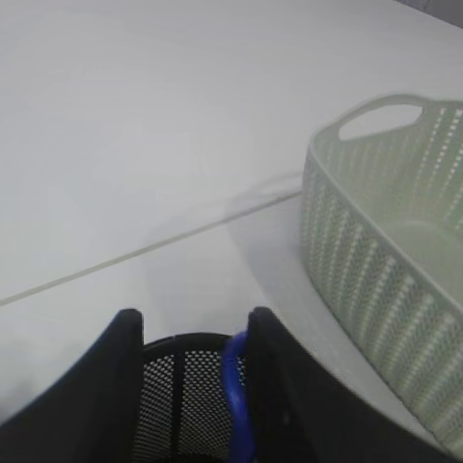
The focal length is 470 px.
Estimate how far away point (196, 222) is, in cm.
35.4
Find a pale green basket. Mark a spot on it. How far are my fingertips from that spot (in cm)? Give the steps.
Where the fingertips would meet: at (196, 340), depth ≈ 12.0 cm
Pale green basket: at (399, 200), depth ≈ 35.3 cm
Ahead = object depth − fingertip depth = 35.3 − 12.0 = 23.3 cm
Right of the fingertips ≈ 15.5 cm
Down from the fingertips ≈ -4.3 cm
Distance = √(ahead² + right² + down²) = √(23.3² + 15.5² + (-4.3)²) = 28.3 cm
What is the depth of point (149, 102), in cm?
48.1
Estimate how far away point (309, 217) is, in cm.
28.5
